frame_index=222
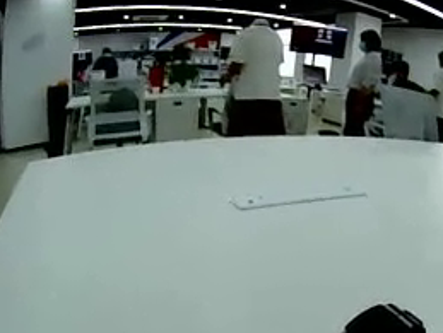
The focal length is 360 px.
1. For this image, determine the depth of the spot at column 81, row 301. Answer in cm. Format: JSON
{"answer_cm": 38.2}
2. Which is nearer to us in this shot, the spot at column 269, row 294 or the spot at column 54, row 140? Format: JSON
{"answer": "spot at column 269, row 294"}
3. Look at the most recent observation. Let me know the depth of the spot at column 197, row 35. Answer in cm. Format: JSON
{"answer_cm": 670.0}
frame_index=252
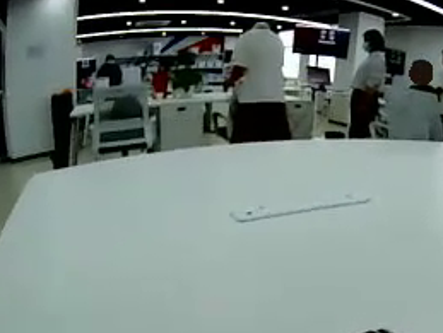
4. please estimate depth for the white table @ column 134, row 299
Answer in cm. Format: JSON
{"answer_cm": 41.9}
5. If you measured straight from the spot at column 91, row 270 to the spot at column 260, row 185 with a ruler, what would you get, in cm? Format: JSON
{"answer_cm": 42.8}
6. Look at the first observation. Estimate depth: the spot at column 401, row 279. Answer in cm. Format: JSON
{"answer_cm": 40.0}
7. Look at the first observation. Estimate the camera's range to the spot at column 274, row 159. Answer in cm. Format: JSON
{"answer_cm": 94.3}
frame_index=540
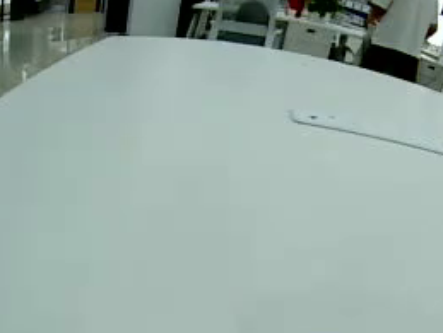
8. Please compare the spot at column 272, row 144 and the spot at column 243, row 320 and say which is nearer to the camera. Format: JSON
{"answer": "spot at column 243, row 320"}
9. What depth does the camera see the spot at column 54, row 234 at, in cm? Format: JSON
{"answer_cm": 23.5}
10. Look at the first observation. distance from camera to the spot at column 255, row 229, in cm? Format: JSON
{"answer_cm": 54.6}
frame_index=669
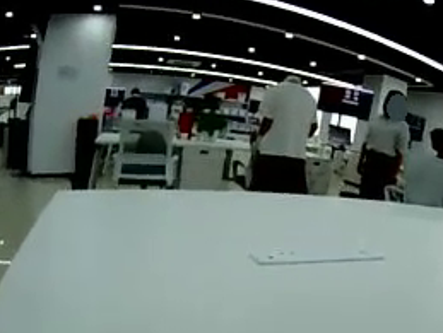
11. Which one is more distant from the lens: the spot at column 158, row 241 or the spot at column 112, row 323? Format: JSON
{"answer": "spot at column 158, row 241"}
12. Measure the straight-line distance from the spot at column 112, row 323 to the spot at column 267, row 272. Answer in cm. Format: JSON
{"answer_cm": 29.3}
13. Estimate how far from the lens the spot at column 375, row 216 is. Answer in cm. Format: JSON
{"answer_cm": 111.5}
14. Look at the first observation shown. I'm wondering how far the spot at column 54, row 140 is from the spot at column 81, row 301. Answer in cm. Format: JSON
{"answer_cm": 529.0}
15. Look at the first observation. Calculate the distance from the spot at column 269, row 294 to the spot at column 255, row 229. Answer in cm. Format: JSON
{"answer_cm": 16.9}
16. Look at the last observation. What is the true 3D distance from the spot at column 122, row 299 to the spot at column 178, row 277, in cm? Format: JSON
{"answer_cm": 11.3}
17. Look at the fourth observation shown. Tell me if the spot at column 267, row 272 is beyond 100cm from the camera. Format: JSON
{"answer": false}
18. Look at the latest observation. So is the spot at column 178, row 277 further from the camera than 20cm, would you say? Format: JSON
{"answer": true}
